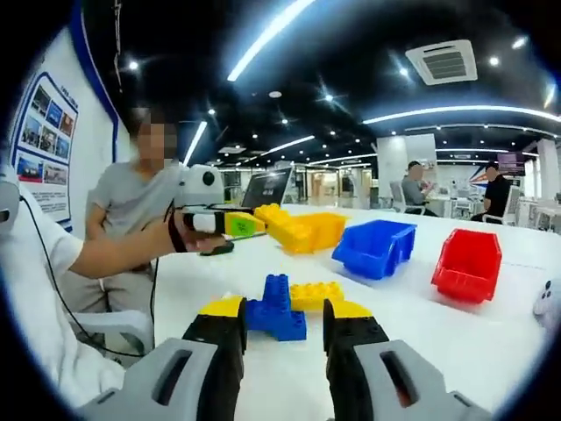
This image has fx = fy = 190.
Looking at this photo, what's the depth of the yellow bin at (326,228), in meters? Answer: Looks like 0.461m.
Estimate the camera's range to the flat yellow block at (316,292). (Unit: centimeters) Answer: 19.9cm.
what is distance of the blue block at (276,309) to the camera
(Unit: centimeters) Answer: Estimated at 16.9cm.
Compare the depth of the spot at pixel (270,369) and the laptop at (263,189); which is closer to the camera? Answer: The spot at pixel (270,369) is closer.
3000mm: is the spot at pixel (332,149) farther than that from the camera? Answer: yes
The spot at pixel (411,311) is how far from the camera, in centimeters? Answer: Roughly 17.7cm.
